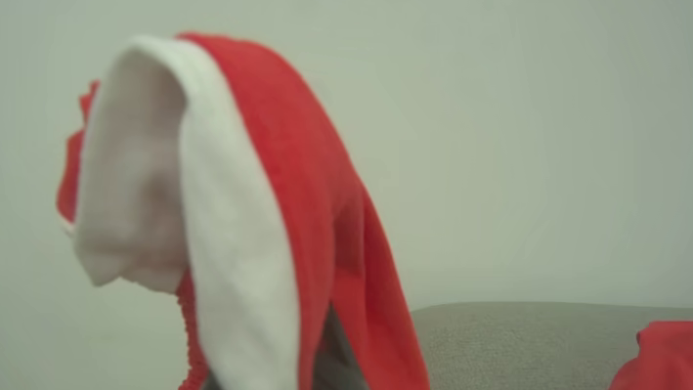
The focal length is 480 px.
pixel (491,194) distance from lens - 599 mm.
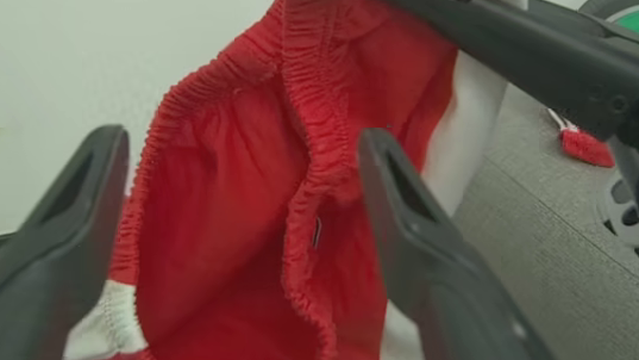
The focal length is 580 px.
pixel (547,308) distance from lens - 548 mm.
